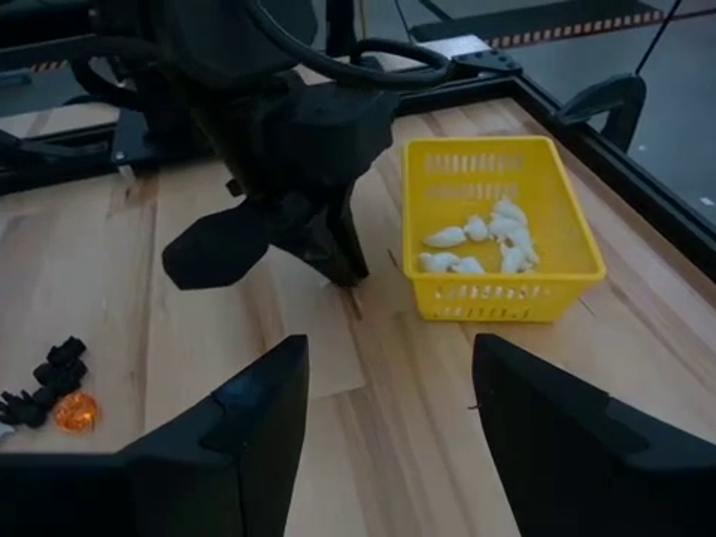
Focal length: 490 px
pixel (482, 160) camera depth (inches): 15
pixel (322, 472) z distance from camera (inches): 10
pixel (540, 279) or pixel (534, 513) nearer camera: pixel (534, 513)
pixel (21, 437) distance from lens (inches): 11
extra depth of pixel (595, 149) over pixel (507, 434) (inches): 13
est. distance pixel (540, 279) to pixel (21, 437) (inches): 13
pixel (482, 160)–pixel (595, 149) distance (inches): 5
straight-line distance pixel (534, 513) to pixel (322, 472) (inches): 8
